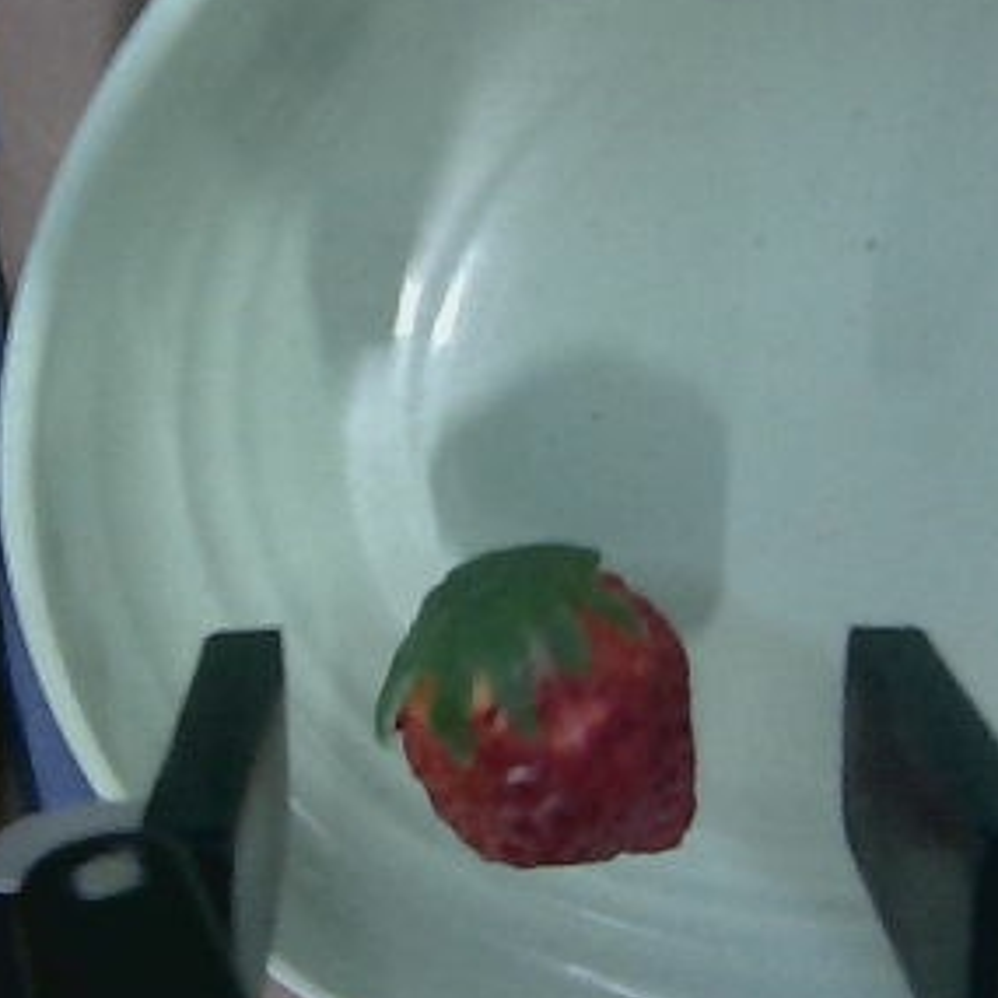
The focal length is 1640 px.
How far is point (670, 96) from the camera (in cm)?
15.1
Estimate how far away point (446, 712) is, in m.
0.17
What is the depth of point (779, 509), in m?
0.18
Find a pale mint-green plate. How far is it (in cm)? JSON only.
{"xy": [863, 110], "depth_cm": 15.2}
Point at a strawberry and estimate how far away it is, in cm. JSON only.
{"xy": [537, 681], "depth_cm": 16.9}
